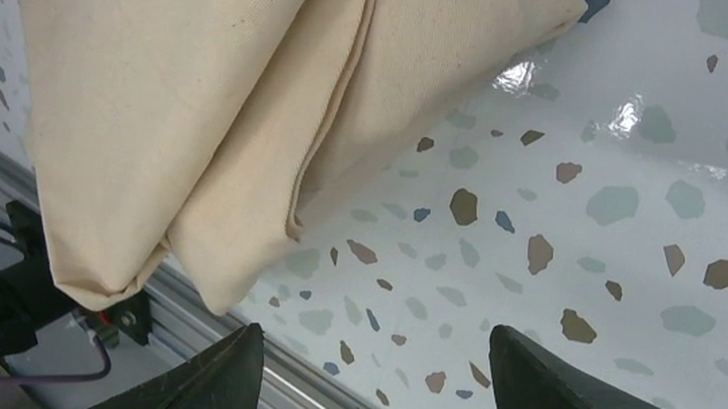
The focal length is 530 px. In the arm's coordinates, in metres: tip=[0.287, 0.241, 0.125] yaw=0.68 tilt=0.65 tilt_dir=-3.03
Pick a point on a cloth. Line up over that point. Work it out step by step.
Cloth: at (225, 84)
Spot straight below the gripper: (519, 195)
Error right in the picture ≈ -0.085 m
Error up in the picture ≈ 0.053 m
Picture right, in the arm's axes = (cos(yaw), sin(yaw)) = (cos(0.68), sin(0.68)) = (0.778, 0.629)
Picture up, in the arm's axes = (-sin(yaw), cos(yaw)) = (-0.629, 0.778)
Move = error right × picture right + error up × picture up = -0.085 × (0.778, 0.629) + 0.053 × (-0.629, 0.778) = (-0.099, -0.012) m
Target = tip + move = (0.287, 0.241) + (-0.099, -0.012) = (0.188, 0.229) m
Length of the move = √((-0.099)² + (-0.012)²) = 0.100 m
Lined up already (within 0.02 m)? 0.100 ≥ 0.02, so no
